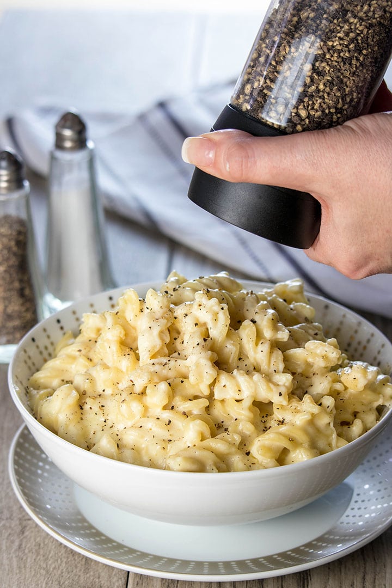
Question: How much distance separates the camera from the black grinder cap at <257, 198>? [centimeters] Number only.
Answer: 53.1

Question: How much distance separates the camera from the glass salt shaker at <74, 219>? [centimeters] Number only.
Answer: 75.5

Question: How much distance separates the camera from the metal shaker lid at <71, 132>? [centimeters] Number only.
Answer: 72.6

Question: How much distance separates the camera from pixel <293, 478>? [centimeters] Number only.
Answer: 50.4

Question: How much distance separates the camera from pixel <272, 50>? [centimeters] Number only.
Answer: 52.5

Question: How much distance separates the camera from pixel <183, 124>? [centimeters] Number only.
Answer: 88.1

